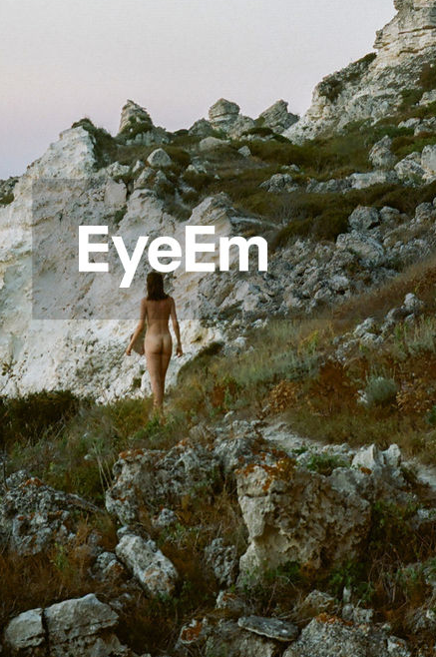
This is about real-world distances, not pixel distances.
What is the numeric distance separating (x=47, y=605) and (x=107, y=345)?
1861 centimetres

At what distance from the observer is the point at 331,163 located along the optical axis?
3654 centimetres

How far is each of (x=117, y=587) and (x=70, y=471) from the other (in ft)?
9.90

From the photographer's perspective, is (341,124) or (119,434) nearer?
(119,434)

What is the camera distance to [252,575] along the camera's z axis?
6.21 meters

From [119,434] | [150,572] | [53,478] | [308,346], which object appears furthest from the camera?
[308,346]

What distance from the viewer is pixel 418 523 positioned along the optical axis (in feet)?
22.0

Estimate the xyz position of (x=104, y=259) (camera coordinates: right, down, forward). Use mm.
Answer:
(-3765, -2296, 27223)

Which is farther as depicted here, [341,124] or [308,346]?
[341,124]

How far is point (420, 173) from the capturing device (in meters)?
31.7

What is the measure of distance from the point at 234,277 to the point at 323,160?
714 inches

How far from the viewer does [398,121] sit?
158 ft

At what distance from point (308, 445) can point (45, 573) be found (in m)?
4.25

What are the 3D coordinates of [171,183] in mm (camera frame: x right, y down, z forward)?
(-1612, -4988, 28202)

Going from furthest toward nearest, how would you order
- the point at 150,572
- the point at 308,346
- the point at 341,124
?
the point at 341,124 → the point at 308,346 → the point at 150,572

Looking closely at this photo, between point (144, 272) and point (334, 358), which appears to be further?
point (144, 272)

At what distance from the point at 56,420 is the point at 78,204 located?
17.2 meters

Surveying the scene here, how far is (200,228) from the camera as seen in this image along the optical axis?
23.9 m

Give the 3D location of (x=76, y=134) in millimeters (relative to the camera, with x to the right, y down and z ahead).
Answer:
(-5774, -7907, 33067)

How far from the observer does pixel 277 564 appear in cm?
624

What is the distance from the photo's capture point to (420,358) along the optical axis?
35.2ft

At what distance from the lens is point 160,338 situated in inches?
504

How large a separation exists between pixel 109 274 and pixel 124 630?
21.6 meters
